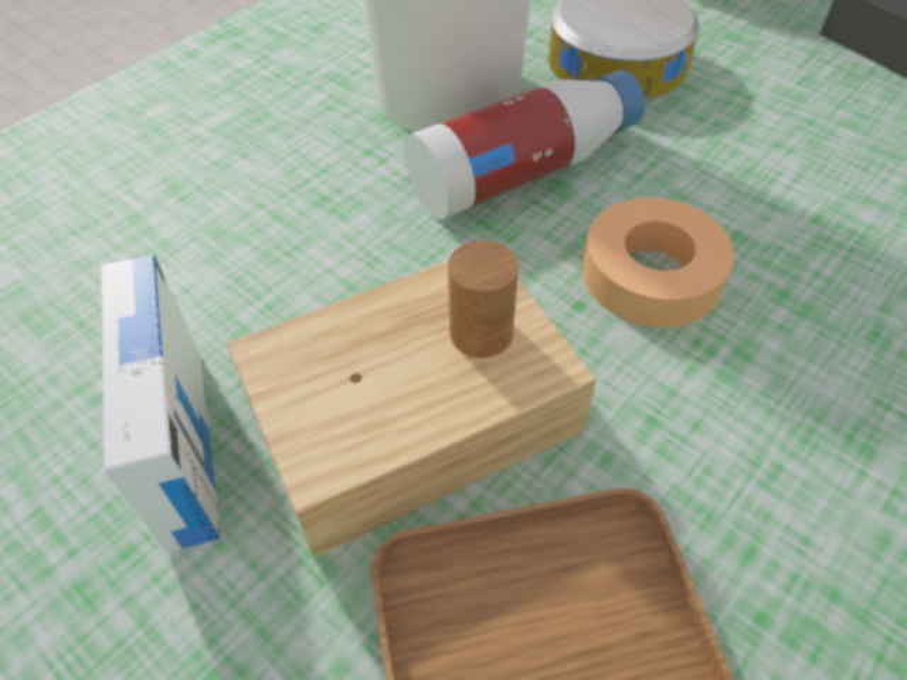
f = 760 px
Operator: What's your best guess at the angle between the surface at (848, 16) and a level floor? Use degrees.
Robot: 90
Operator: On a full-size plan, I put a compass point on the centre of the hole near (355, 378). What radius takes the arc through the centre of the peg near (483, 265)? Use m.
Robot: 0.051
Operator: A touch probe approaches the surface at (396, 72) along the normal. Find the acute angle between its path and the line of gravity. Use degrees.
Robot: 87
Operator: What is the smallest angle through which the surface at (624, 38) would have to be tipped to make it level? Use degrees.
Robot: 0
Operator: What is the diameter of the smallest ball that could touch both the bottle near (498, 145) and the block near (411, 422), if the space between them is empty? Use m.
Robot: 0.047
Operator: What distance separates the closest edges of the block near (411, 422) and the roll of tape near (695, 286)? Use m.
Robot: 0.043
